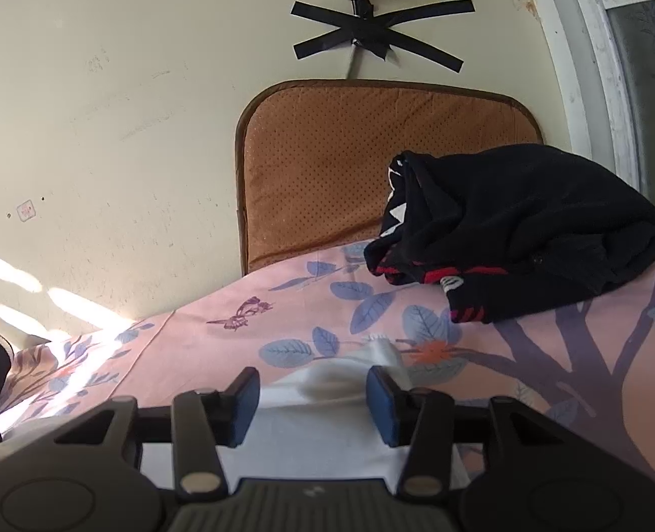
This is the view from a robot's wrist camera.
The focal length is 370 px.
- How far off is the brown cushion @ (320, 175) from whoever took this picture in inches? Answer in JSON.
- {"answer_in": 15.7}
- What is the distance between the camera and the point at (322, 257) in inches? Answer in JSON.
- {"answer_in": 15.8}
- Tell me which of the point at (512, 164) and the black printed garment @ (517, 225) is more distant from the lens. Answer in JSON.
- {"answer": "point at (512, 164)"}
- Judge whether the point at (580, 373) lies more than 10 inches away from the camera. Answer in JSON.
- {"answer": false}
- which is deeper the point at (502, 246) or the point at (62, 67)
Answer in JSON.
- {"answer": "point at (62, 67)"}
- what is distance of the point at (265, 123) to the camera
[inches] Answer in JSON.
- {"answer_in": 15.0}
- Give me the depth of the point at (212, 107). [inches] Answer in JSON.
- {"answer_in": 15.0}
